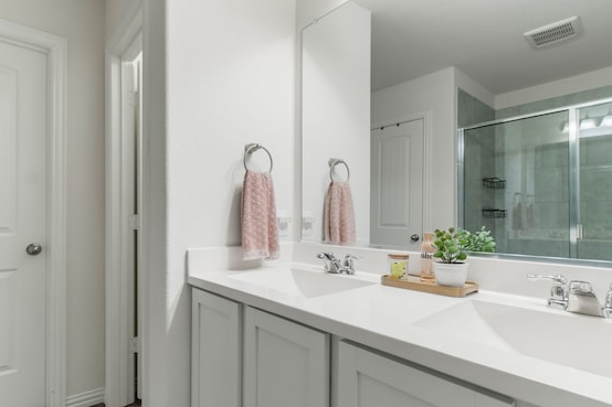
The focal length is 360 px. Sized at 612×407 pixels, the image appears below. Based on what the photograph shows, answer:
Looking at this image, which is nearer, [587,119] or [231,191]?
[587,119]

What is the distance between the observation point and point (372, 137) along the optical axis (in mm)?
1413

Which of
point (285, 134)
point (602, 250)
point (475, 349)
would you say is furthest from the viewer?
point (285, 134)

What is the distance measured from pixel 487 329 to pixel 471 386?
0.40 metres

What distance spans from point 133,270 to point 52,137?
811 mm

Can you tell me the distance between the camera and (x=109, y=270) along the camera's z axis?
1893 mm

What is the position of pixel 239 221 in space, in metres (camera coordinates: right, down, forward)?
(-0.27, 0.07, 1.43)

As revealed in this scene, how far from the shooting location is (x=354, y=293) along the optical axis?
1.04 meters

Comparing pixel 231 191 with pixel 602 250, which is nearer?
pixel 602 250

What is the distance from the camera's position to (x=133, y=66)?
2021mm

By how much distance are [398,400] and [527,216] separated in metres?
0.67

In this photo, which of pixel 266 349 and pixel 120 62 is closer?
pixel 266 349

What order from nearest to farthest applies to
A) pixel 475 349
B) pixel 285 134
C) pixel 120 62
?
pixel 475 349, pixel 285 134, pixel 120 62

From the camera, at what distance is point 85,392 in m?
1.90

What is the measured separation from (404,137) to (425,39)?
346 millimetres

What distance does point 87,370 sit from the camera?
192 cm

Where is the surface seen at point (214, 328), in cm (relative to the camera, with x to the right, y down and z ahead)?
(-29, 40, 112)

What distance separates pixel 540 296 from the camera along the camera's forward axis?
0.95 metres

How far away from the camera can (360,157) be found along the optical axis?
57.8 inches

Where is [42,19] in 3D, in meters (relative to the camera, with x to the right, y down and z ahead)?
(-1.36, -0.95, 1.86)

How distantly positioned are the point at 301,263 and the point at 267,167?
45cm

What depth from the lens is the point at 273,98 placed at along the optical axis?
1.58 m

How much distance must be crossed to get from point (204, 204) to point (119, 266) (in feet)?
2.99
